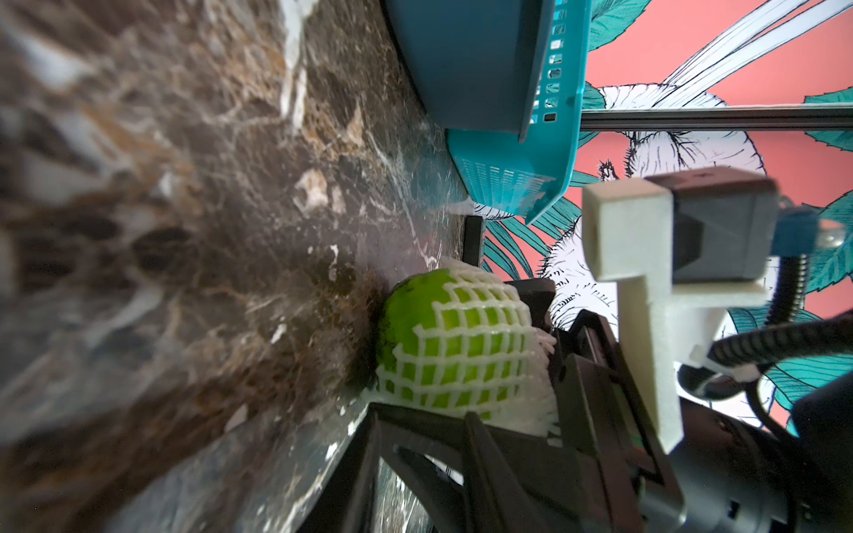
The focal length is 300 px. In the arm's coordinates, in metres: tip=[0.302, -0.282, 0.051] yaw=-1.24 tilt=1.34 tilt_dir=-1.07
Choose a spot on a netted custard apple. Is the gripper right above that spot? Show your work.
Netted custard apple: at (456, 352)
Going straight down, the gripper lands at: (316, 406)
Gap right in the image ~ 0.032 m
Gap up in the image ~ 0.006 m
Image right, in the arm's axes = (cos(yaw), sin(yaw)) = (cos(-1.24), sin(-1.24)) = (0.325, -0.946)
Image up, in the arm's axes = (-sin(yaw), cos(yaw)) = (0.946, 0.325)
Move = gap right * image right + gap up * image up = 0.032 * (0.325, -0.946) + 0.006 * (0.946, 0.325) = (0.016, -0.028) m
New position = tip + move = (0.302, -0.282) + (0.016, -0.028) = (0.318, -0.310) m
Length of the move = sqrt(0.016**2 + (-0.028)**2) = 0.032 m
Lined up (within 0.02 m)? 0.032 >= 0.02, so no
